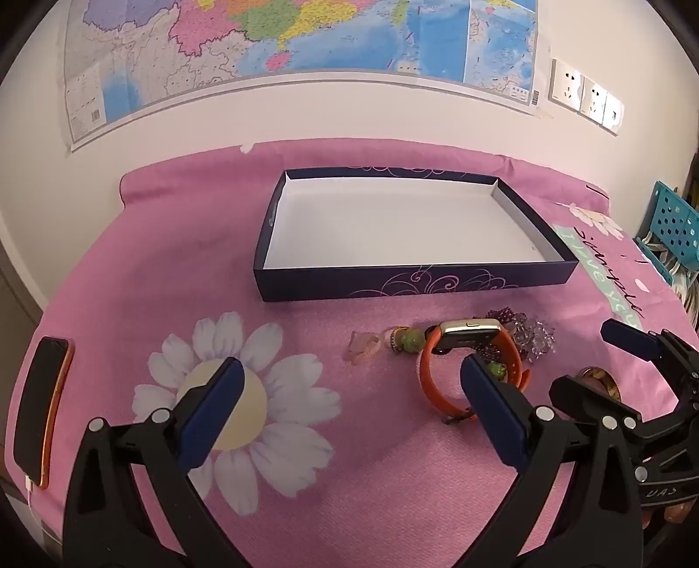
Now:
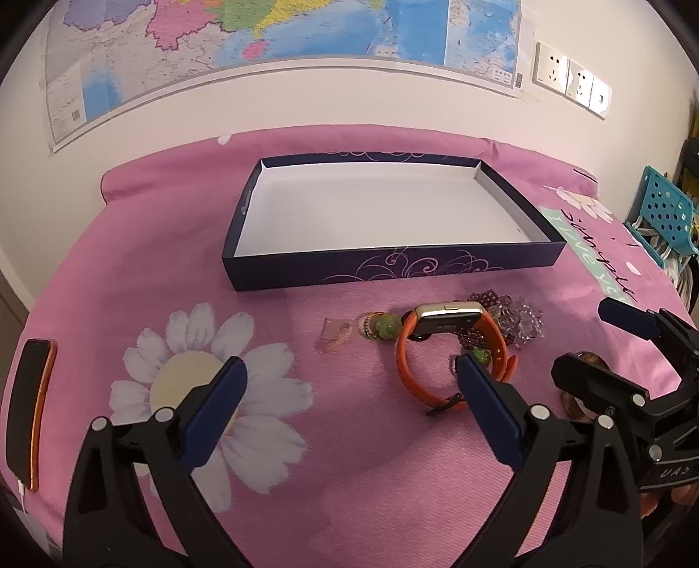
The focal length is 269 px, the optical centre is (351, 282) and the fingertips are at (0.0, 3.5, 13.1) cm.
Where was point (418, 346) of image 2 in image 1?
[439, 360]
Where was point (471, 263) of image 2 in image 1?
[489, 281]
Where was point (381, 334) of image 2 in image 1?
[406, 347]
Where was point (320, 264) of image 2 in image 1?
[347, 279]
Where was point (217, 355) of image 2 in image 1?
[245, 363]
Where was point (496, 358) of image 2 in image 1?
[511, 372]
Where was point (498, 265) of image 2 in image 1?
[514, 283]
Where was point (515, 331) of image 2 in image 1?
[529, 347]
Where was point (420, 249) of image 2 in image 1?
[443, 267]
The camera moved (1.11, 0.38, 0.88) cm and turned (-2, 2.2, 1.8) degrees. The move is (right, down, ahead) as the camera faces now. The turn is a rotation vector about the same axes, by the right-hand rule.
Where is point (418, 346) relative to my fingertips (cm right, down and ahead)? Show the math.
In image 1: (439, 360)
Lens distortion: too large to triangulate
Depth: about 16.0 cm
Right of the camera: about 4.1 cm
Down from the camera: about 4.0 cm
Offset = (right, down, depth) - fingertips = (4.1, 4.0, 16.0) - (0.0, 3.5, 13.1) = (4.1, 0.5, 2.9) cm
Between the fingers? no
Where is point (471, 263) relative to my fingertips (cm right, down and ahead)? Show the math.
In image 1: (489, 281)
Lens distortion: small
With the camera's turn undone = (489, 281) rotated by (2, -2.2, -1.8) degrees = (476, 268)
Disparity in x = 476 - 471 = 5 px, too small to triangulate
Depth: about 19.6 cm
Right of the camera: about 9.4 cm
Down from the camera: about -1.5 cm
Offset = (right, down, depth) - fingertips = (9.4, -1.5, 19.6) - (0.0, 3.5, 13.1) = (9.4, -5.0, 6.5) cm
Between the fingers? no
